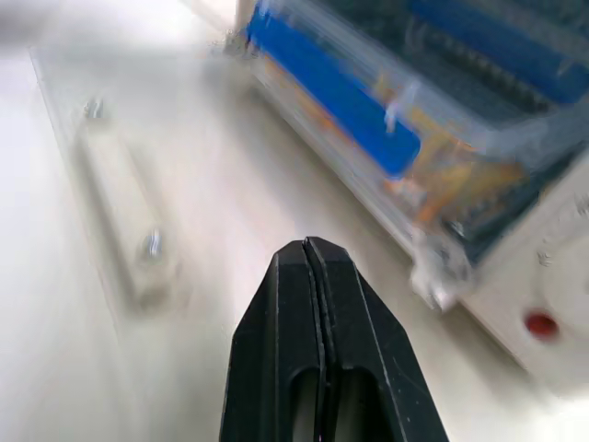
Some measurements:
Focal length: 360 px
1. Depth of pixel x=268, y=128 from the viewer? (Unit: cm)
26.5
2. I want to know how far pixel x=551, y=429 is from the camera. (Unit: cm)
14.8
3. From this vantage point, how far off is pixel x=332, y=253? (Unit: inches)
3.1
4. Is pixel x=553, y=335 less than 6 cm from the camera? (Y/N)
N
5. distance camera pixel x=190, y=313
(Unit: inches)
6.1
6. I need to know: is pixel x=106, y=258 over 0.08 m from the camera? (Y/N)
Y
